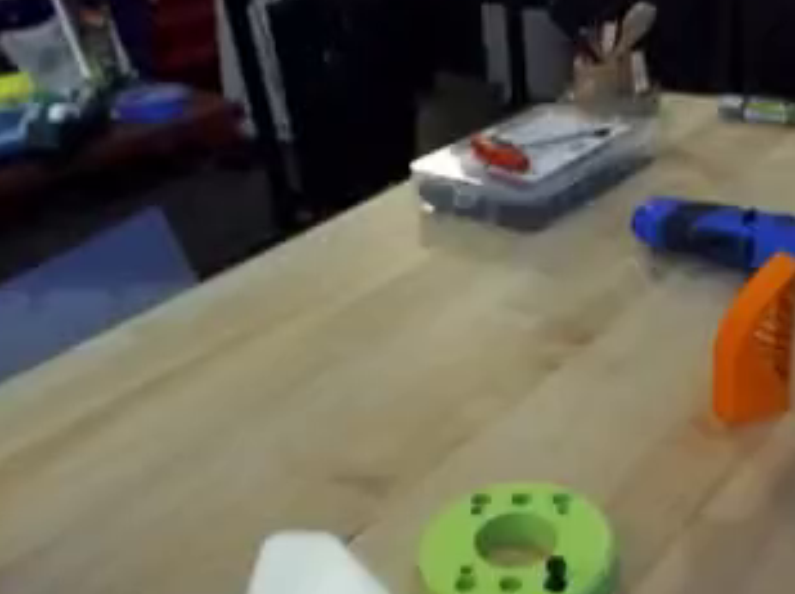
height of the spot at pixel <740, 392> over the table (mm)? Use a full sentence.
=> Measured up from the table, the spot at pixel <740, 392> is at 20 mm.
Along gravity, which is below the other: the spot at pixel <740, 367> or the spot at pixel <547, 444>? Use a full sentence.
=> Of the spot at pixel <740, 367> and the spot at pixel <547, 444>, the spot at pixel <547, 444> is lower.
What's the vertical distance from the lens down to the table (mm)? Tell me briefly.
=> The lens's height over the table is 298 mm.
